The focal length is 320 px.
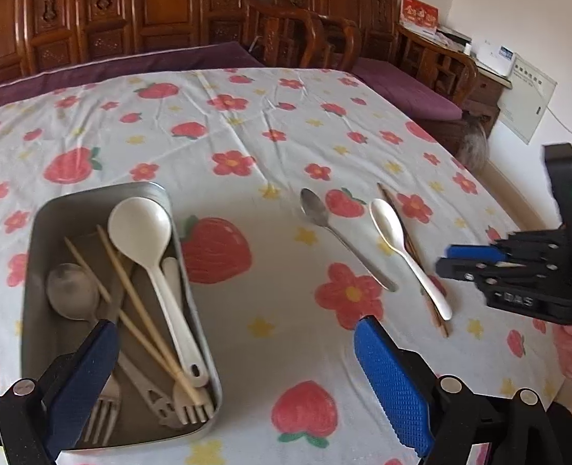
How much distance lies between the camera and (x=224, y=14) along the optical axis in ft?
3.379

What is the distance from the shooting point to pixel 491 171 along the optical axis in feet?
5.261

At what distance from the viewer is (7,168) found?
11.93 inches

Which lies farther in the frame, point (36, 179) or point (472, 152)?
point (472, 152)

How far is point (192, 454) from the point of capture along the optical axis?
16.6cm

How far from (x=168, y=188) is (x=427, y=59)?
143.3 cm

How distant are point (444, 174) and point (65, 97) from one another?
2.300 feet

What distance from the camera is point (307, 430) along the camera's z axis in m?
0.194

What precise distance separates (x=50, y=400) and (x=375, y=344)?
102mm

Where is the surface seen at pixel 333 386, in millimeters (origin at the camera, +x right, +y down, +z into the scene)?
(40, 118, 221)

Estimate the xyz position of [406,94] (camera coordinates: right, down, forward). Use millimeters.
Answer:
(446, -486, 997)

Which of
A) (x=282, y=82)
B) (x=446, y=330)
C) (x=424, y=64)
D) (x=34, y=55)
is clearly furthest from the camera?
(x=424, y=64)

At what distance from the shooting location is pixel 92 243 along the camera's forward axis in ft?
0.841

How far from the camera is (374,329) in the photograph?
107 mm

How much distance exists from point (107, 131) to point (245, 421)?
41.5 centimetres

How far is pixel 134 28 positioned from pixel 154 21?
82 mm

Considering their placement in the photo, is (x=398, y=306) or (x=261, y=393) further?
(x=398, y=306)

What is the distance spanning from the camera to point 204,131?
0.422 m

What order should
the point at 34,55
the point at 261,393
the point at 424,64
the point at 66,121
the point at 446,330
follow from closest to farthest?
the point at 261,393, the point at 446,330, the point at 66,121, the point at 34,55, the point at 424,64

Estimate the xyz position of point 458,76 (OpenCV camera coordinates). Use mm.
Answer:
(809, -692, 1151)

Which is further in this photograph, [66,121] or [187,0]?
[187,0]

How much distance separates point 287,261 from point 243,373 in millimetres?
114

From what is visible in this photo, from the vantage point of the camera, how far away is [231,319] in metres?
0.243
